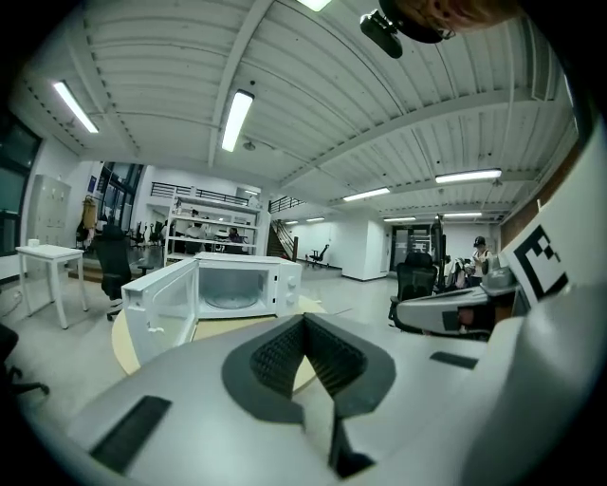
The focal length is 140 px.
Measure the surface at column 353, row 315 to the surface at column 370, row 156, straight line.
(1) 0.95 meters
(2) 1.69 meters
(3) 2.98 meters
3
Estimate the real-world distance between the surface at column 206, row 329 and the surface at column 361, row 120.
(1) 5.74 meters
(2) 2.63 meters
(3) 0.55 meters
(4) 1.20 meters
2
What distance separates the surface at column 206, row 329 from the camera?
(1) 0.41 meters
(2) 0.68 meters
1
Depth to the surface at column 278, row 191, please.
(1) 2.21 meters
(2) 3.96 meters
2
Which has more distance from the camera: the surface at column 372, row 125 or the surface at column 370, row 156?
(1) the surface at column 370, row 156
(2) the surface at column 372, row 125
1
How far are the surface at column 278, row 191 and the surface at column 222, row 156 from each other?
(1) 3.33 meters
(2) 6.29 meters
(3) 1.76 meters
3
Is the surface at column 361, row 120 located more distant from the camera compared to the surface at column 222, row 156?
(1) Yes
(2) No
2
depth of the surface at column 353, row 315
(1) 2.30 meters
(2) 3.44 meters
1
